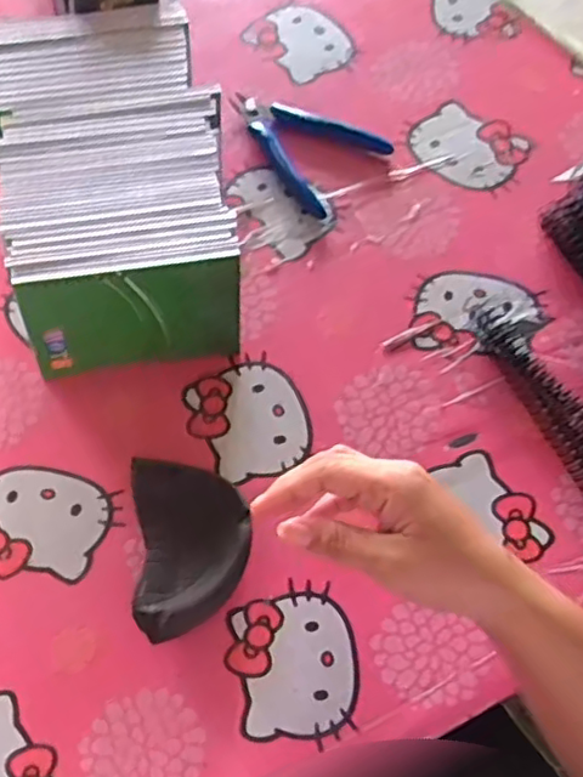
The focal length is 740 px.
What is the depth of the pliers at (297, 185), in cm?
54.7
